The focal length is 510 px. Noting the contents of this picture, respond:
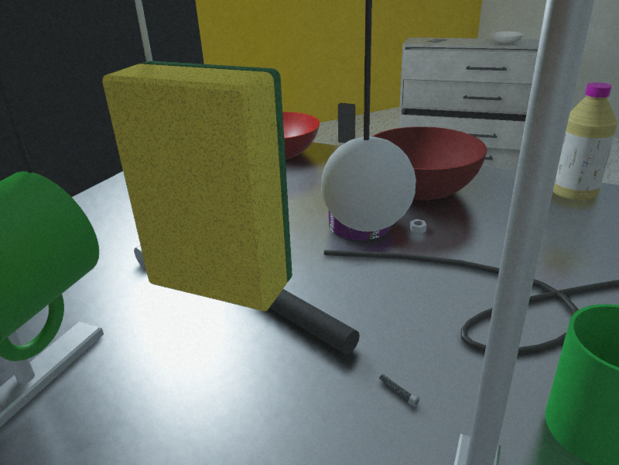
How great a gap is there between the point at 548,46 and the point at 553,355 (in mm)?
382

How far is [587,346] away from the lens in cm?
41.4

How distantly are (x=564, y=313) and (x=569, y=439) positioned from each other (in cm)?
17.4

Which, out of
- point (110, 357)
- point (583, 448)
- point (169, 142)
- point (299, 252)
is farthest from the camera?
point (299, 252)

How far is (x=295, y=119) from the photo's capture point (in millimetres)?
986

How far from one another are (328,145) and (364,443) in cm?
66.4

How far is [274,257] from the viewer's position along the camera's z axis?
0.254m

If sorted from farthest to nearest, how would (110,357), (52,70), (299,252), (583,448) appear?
(52,70), (299,252), (110,357), (583,448)

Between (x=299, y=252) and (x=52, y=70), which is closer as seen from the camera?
(x=299, y=252)

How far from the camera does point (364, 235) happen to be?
2.169ft

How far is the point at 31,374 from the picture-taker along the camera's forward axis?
1.514 ft

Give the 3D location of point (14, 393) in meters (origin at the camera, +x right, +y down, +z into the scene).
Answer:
(-0.258, 0.140, 0.450)

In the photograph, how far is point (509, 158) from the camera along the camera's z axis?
2.363 metres

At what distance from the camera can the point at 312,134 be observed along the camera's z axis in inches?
35.15

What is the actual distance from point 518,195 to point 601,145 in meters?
0.601

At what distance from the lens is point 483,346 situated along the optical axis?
1.592 ft

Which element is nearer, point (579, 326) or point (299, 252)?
point (579, 326)

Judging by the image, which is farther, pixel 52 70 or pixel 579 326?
pixel 52 70

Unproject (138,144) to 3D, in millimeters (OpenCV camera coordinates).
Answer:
(-79, -40, 236)

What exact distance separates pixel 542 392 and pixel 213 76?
387 millimetres

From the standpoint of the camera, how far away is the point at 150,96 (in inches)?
8.67

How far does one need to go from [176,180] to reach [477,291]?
1.385ft

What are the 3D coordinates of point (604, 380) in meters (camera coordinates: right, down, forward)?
(0.199, 0.100, 0.348)
